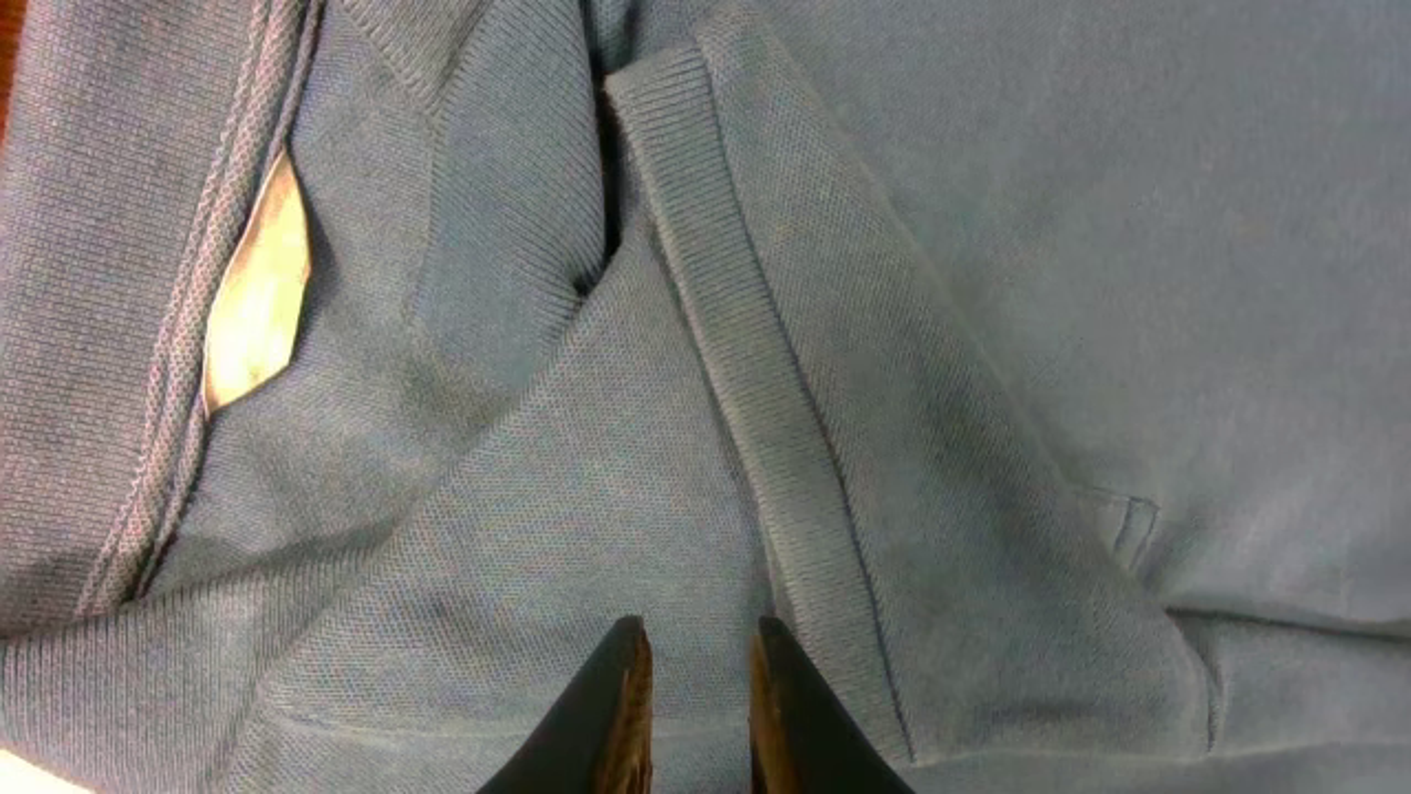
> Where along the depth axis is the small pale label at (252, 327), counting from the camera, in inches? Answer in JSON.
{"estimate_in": 5.3}
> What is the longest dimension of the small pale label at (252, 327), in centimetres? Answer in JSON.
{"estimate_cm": 4.6}
